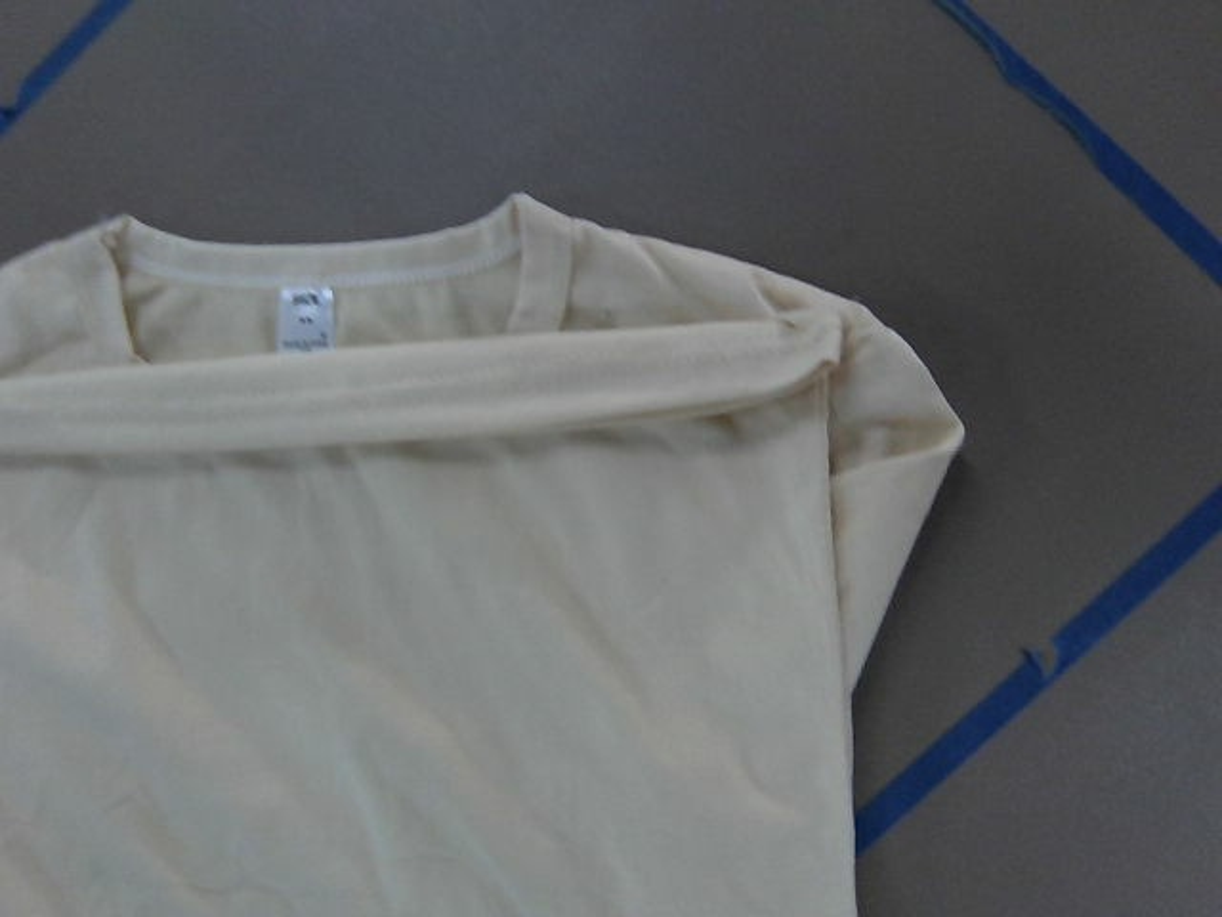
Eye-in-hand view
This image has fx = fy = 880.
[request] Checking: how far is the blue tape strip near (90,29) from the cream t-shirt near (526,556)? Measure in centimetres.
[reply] 26.4 cm.
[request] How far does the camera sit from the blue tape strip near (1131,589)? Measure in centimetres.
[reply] 27.2 cm.
